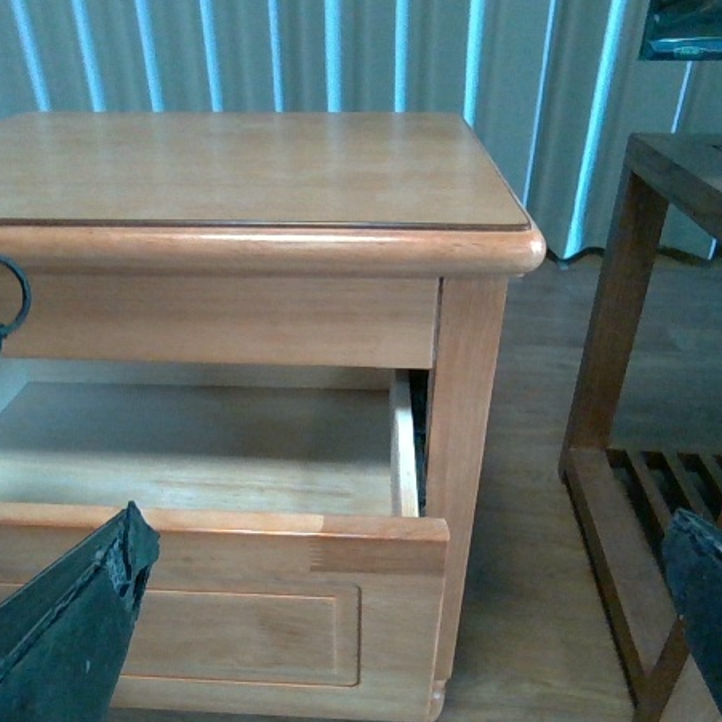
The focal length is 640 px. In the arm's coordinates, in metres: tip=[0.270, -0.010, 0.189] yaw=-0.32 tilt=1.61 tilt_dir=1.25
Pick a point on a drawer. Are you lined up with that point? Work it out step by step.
Drawer: pixel (296, 586)
Going straight down, the gripper lands: below the image
Gap right in the image ≈ -0.032 m
Gap up in the image ≈ 0.138 m
Image right, in the arm's axes = (cos(yaw), sin(yaw)) = (cos(-0.32), sin(-0.32)) = (0.949, -0.315)
Image up, in the arm's axes = (-sin(yaw), cos(yaw)) = (0.315, 0.949)
Move = gap right × image right + gap up × image up = -0.032 × (0.949, -0.315) + 0.138 × (0.315, 0.949) = (0.013, 0.141) m
Target = tip + move = (0.270, -0.010) + (0.013, 0.141) = (0.283, 0.131) m
Length of the move = √(0.013² + 0.141²) = 0.142 m
Lined up (within 0.02 m)? 0.142 ≥ 0.02, so no
